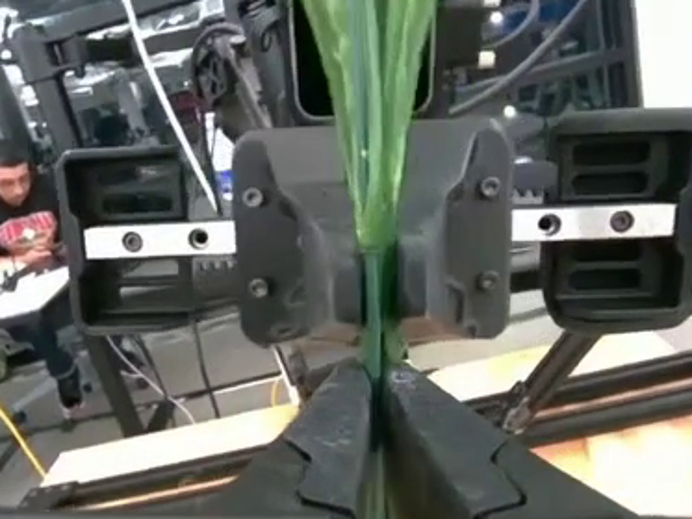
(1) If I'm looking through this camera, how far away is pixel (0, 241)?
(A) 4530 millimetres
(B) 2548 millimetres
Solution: B
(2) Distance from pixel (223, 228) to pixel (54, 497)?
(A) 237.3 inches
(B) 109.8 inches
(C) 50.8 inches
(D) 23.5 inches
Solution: D
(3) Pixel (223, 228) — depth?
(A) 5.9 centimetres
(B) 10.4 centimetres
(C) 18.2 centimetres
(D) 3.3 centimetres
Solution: C
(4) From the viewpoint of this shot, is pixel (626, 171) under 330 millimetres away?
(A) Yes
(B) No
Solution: A
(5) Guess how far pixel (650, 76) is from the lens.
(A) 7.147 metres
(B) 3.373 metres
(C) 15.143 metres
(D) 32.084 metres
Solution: B
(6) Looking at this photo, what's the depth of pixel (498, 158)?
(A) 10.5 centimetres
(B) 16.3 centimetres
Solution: B
